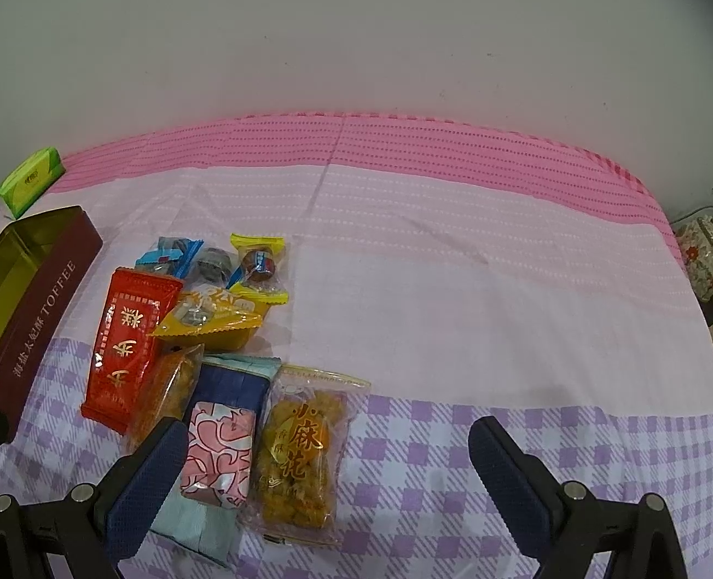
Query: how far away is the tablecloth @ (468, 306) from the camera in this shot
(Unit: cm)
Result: 23.2 cm
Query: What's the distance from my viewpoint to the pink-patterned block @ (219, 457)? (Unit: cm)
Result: 12.5 cm
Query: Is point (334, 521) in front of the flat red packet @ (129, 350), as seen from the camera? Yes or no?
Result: yes
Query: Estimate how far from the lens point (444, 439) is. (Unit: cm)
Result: 17.0 cm
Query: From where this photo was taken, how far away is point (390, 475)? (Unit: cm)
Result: 15.7 cm
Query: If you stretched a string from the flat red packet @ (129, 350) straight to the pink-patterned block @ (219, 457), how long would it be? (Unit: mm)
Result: 99 mm
